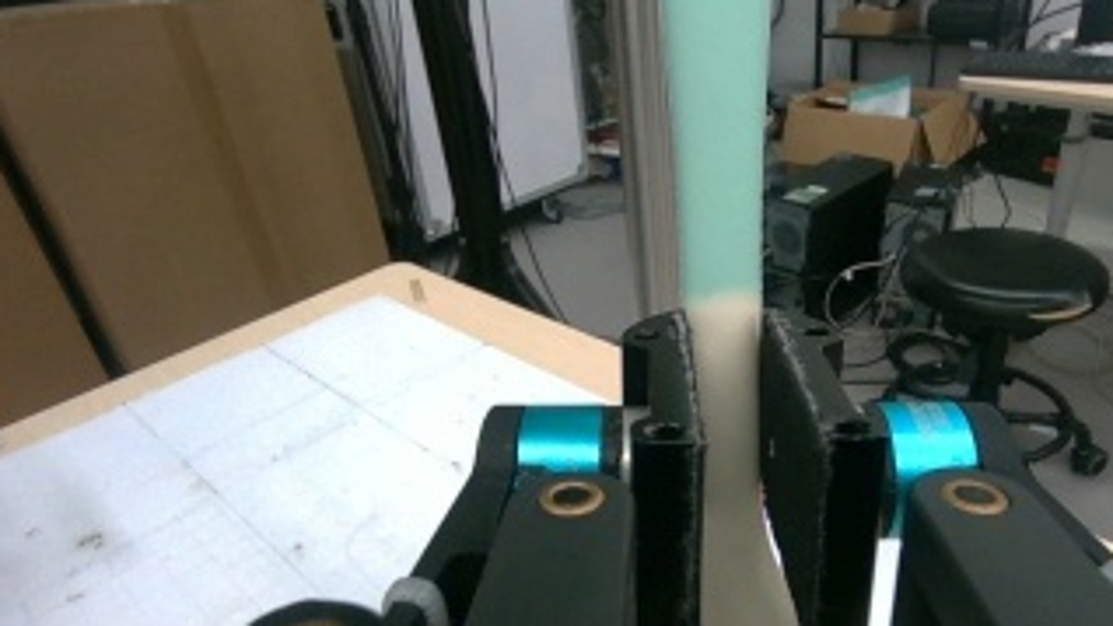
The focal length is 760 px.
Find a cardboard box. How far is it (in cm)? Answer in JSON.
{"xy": [166, 96], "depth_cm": 173.9}
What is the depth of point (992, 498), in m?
0.065
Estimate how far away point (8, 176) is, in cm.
161.6
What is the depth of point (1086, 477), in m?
1.444
